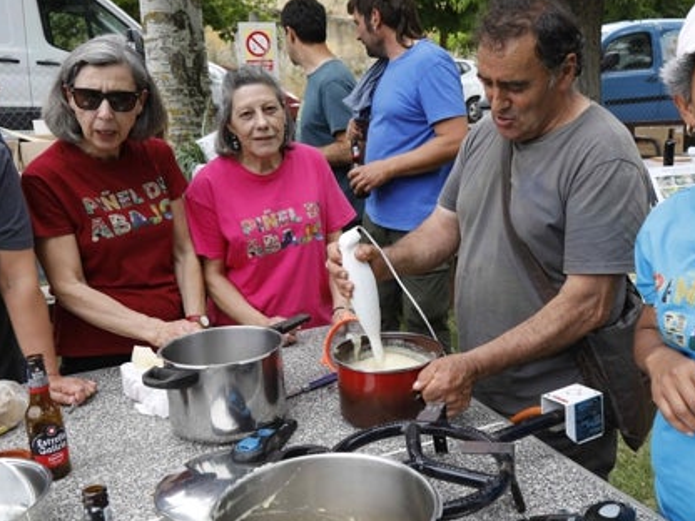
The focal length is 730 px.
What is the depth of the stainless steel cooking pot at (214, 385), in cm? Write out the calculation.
Endpoints: (143, 384), (286, 384)
Real size: about 31.6 cm
Size in the image = 286 - 143 = 143 px
Distance = focal length * real size / size in the image = 730 * 31.6 / 143 = 161.3 cm
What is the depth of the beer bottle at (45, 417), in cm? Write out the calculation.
Endpoints: (34, 354), (54, 479)
Real size: about 26.8 cm
Size in the image = sqrt((54 - 34)^2 + (479 - 354)^2) = 127 px
Distance = focal length * real size / size in the image = 730 * 26.8 / 127 = 154.0 cm
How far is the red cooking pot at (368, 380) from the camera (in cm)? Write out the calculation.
Endpoints: (322, 354), (442, 354)
Real size: about 26.3 cm
Size in the image = 442 - 322 = 120 px
Distance = focal length * real size / size in the image = 730 * 26.3 / 120 = 160.0 cm
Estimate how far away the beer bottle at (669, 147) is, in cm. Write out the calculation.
Endpoints: (670, 129), (668, 166)
Real size: about 23.1 cm
Size in the image = sqrt((670 - 668)^2 + (166 - 129)^2) = 37 px
Distance = focal length * real size / size in the image = 730 * 23.1 / 37 = 455.8 cm
